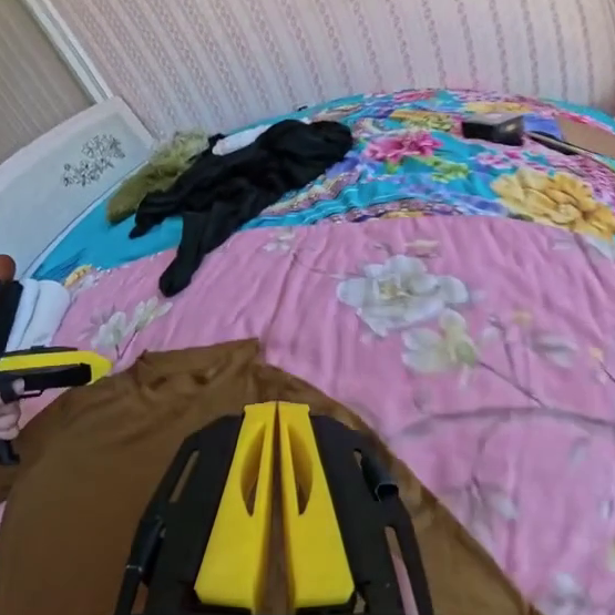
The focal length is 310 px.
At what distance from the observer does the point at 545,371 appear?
20.7 cm

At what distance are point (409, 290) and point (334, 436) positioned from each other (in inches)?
9.34

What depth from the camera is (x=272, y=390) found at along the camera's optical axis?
263 mm

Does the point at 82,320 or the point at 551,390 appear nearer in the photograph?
the point at 551,390

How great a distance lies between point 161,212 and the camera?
0.71 metres

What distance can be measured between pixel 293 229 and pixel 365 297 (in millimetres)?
206

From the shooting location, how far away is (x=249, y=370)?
0.28 meters

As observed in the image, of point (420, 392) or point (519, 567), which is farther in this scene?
point (420, 392)

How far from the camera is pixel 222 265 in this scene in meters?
0.44

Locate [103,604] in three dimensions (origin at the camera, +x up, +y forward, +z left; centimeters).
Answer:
(-24.7, 14.5, 18.1)

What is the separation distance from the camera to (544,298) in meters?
0.26

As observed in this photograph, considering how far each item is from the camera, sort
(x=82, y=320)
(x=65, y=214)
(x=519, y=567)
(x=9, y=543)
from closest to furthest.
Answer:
(x=519, y=567) < (x=9, y=543) < (x=82, y=320) < (x=65, y=214)

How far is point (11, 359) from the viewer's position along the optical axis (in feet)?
0.69

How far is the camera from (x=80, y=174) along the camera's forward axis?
3.763 ft

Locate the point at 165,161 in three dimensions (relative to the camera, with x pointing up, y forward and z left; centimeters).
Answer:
(51.4, 94.7, 44.4)

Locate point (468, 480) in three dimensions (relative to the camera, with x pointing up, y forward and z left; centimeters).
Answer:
(-10.6, 17.1, -11.2)

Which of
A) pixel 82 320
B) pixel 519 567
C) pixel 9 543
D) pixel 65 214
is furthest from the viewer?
pixel 65 214

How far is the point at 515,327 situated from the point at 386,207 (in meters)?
0.27

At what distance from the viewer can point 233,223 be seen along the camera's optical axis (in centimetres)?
51.2

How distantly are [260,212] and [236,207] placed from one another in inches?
1.70

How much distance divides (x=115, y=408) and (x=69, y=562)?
0.19m

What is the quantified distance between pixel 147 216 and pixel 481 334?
77.3cm

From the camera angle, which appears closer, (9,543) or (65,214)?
(9,543)
